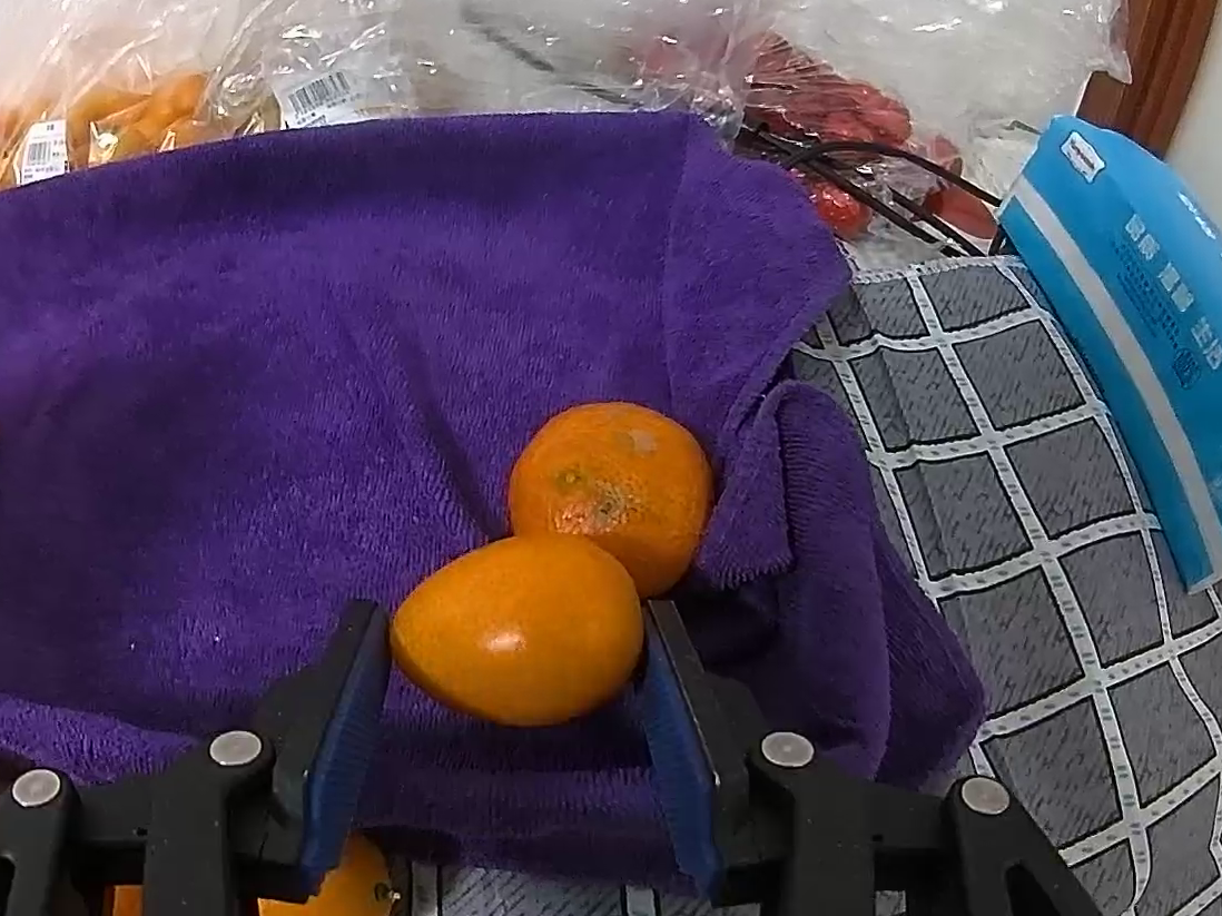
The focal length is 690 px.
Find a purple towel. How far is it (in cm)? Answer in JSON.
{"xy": [274, 311], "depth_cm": 20.8}
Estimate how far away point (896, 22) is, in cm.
23.8
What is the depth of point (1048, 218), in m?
0.176
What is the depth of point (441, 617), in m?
0.098
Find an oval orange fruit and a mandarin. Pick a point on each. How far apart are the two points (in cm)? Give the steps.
Oval orange fruit: pixel (521, 644), depth ≈ 9.2 cm
Mandarin: pixel (614, 485), depth ≈ 12.7 cm
Offset in the image plane ≈ 2.7 cm
Depth offset = 12.7 - 9.2 = 3.5 cm
Distance = sqrt(offset in the image plane^2 + depth offset^2) = sqrt(2.7^2 + 3.5^2) = 4.4 cm
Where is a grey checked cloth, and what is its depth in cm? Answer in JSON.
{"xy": [1054, 690], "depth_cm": 12.0}
